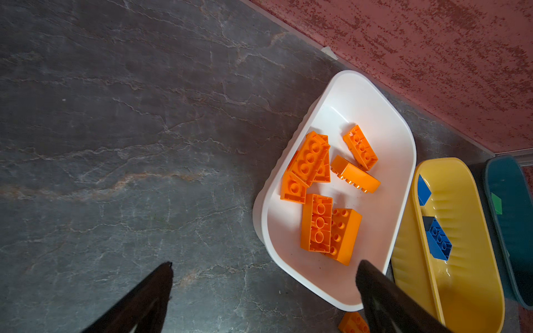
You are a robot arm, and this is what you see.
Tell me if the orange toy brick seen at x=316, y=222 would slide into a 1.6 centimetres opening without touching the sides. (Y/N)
N.
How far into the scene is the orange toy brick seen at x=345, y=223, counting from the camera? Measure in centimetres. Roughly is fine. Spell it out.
Twenty-four centimetres.
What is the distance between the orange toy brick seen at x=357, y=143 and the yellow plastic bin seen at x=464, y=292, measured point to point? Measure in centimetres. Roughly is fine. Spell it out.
Thirty-one centimetres.
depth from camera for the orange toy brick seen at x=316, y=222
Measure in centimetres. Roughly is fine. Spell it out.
Twenty-four centimetres.
